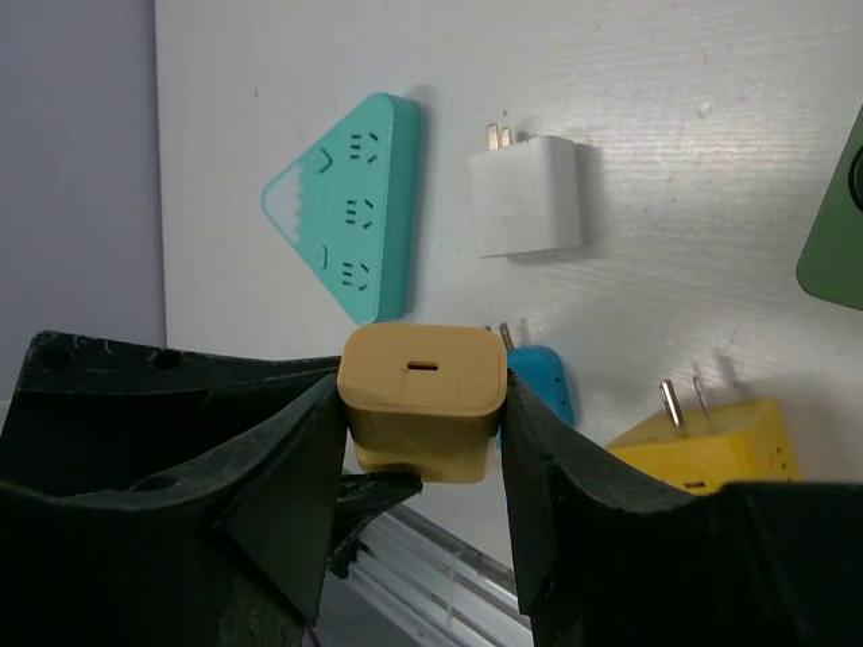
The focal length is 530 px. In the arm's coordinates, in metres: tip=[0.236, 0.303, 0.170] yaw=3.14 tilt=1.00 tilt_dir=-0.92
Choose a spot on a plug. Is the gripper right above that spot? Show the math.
Plug: pixel (422, 391)
Where the gripper would land: (653, 325)
Offset right in the image ≈ 0.013 m (measured parallel to the ground, though from here the point appears left of the landing spot)
Offset up in the image ≈ 0.004 m
Image right, in the arm's axes = (cos(yaw), sin(yaw)) = (cos(3.14), sin(3.14)) = (-1.000, 0.002)
Image up, in the arm's axes = (-sin(yaw), cos(yaw)) = (-0.002, -1.000)
Move = offset right × image right + offset up × image up = 0.013 × (-1.000, 0.002) + 0.004 × (-0.002, -1.000) = (-0.013, -0.004) m
New position = tip + move = (0.236, 0.303) + (-0.013, -0.004) = (0.223, 0.299) m
Length of the move = √((-0.013)² + (-0.004)²) = 0.014 m
Lined up (within 0.02 m)? 0.014 < 0.02, so yes
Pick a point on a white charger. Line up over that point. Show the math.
White charger: pixel (526, 200)
Where the gripper would land: (653, 325)
Offset right in the image ≈ -0.054 m
Offset up in the image ≈ 0.062 m
Image right, in the arm's axes = (cos(yaw), sin(yaw)) = (cos(3.14), sin(3.14)) = (-1.000, 0.002)
Image up, in the arm's axes = (-sin(yaw), cos(yaw)) = (-0.002, -1.000)
Move = offset right × image right + offset up × image up = -0.054 × (-1.000, 0.002) + 0.062 × (-0.002, -1.000) = (0.054, -0.062) m
New position = tip + move = (0.236, 0.303) + (0.054, -0.062) = (0.290, 0.241) m
Length of the move = √(0.054² + (-0.062)²) = 0.082 m
Lined up before the move (within 0.02 m)? 0.082 ≥ 0.02, so no
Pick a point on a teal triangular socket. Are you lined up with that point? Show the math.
Teal triangular socket: pixel (351, 204)
Where the gripper would land: (653, 325)
Offset right in the image ≈ -0.189 m
Offset up in the image ≈ 0.067 m
Image right, in the arm's axes = (cos(yaw), sin(yaw)) = (cos(3.14), sin(3.14)) = (-1.000, 0.002)
Image up, in the arm's axes = (-sin(yaw), cos(yaw)) = (-0.002, -1.000)
Move = offset right × image right + offset up × image up = -0.189 × (-1.000, 0.002) + 0.067 × (-0.002, -1.000) = (0.189, -0.067) m
New position = tip + move = (0.236, 0.303) + (0.189, -0.067) = (0.425, 0.236) m
Length of the move = √(0.189² + (-0.067)²) = 0.201 m
Lined up (within 0.02 m)? 0.201 ≥ 0.02, so no
